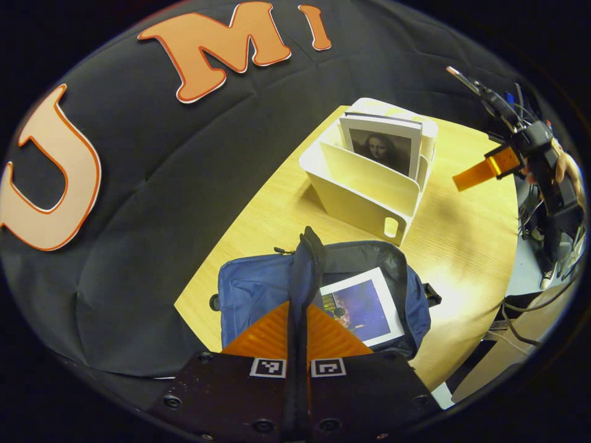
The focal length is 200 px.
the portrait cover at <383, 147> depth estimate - 33.8 cm.
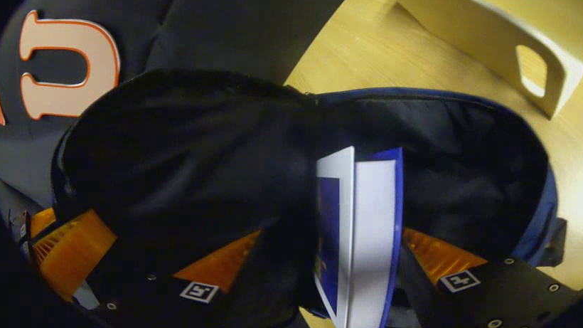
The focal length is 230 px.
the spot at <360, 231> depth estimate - 9.3 cm.
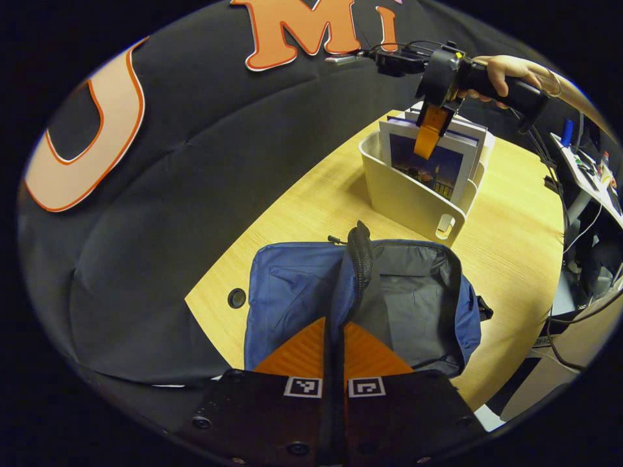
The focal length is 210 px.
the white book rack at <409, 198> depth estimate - 35.7 cm.
